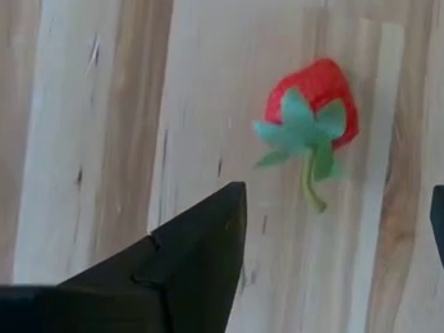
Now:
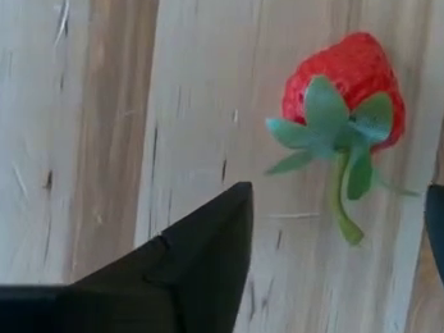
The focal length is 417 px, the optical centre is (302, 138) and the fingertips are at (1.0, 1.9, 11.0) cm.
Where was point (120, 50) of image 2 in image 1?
[139, 72]
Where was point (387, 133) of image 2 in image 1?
[342, 130]
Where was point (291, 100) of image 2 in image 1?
[271, 108]
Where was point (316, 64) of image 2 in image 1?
[291, 81]
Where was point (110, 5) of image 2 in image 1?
[132, 36]
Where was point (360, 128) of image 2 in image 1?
[322, 128]
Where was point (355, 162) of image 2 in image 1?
[320, 153]
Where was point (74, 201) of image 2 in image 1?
[99, 195]
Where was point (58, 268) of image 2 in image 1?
[84, 250]
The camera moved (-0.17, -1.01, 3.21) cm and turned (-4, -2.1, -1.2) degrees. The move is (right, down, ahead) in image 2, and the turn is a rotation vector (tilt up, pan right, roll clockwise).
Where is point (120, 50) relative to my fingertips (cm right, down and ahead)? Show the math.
In image 1: (139, 72)
Lens distortion: small
With the camera's turn undone = (139, 72) rotated by (4, 2.1, 1.2) degrees = (156, 40)
Disparity in x = 156 - 120 = 36 px
Pixels from centre = 156 - 302 = -146 px
Depth = (focal length × move right - pixels from centre × move ahead) / disparity = (417 × (-0.17) - (-146) × 3.21) / 36 = (-70.89 - (-468.66)) / 36 = 397.77 / 36 = 11.0 cm
Right of the camera = (x - centre x) × depth / focal length = (120 - 302) × 11.0 / 417 = -4.8 cm
Down from the camera = (y - centre y) × depth / focal length = (50 - 138) × 11.0 / 417 = -2.3 cm
Offset = (right, down, depth) - fingertips = (-4.8, -2.3, 11.0) - (1.0, 1.9, 11.0) = (-5.8, -4.2, 0.0) cm
If I closed now, would that point be between the fingertips? no
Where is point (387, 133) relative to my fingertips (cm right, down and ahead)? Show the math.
In image 1: (342, 130)
Lens distortion: small
With the camera's turn undone = (342, 130) rotated by (4, 2.1, 1.2) degrees = (358, 102)
Disparity in y = 102 - 133 = -31 px
Pixels from centre = 102 - 138 = -36 px
Depth = (focal length × move down - pixels from centre × move ahead) / disparity = (417 × (-1.01) - (-36) × 3.21) / (-31) = (-421.17 - (-115.56)) / (-31) = -305.61 / (-31) = 9.9 cm
Right of the camera = (x - centre x) × depth / focal length = (387 - 302) × 9.9 / 417 = 2.0 cm
Down from the camera = (y - centre y) × depth / focal length = (133 - 138) × 9.9 / 417 = -0.1 cm
Offset = (right, down, depth) - fingertips = (2.0, -0.1, 9.9) - (1.0, 1.9, 11.0) = (1.0, -2.0, -1.1) cm
If I closed now, would that point be between the fingertips? no
